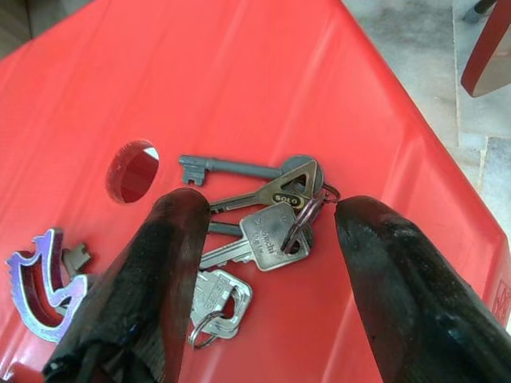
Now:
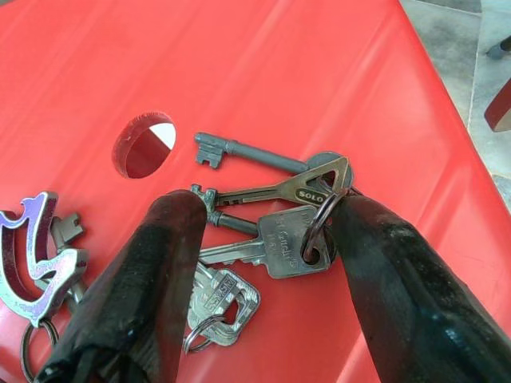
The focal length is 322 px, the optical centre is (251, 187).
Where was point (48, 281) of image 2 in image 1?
[66, 306]
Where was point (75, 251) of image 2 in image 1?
[85, 276]
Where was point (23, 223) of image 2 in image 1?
[37, 259]
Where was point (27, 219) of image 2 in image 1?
[40, 255]
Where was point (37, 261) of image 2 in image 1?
[54, 290]
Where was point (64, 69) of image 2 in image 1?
[52, 119]
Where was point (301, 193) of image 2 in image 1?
moved
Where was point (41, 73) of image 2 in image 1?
[33, 125]
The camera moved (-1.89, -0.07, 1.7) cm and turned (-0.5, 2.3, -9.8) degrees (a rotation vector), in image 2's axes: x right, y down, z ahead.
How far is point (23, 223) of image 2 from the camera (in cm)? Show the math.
In image 1: (37, 259)
Lens distortion: small
Corrected for the turn = (37, 259) rotated by (0.5, -2.3, 9.8) degrees = (9, 219)
Disparity in x = 9 - 23 = -14 px
Pixels from centre = 9 - 251 = -242 px
Depth = (focal length × move right - pixels from centre × move ahead) / disparity = (322 × (-1.89) - (-242) × 1.7) / (-14) = (-608.58 - (-411.4)) / (-14) = -197.18 / (-14) = 14.1 cm
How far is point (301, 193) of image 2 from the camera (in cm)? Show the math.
In image 1: it moved, so can't triangulate
Depth by eye ≈ 11.9 cm
